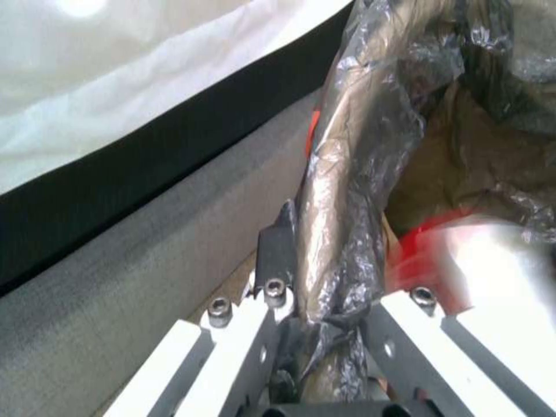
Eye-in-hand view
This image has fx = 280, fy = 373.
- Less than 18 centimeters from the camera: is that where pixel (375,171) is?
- Yes.
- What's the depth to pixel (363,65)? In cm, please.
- The camera is 12.2 centimeters from pixel (363,65).
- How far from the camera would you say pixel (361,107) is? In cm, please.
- About 11.9 centimeters.
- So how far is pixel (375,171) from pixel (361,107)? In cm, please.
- roughly 3.0 centimeters
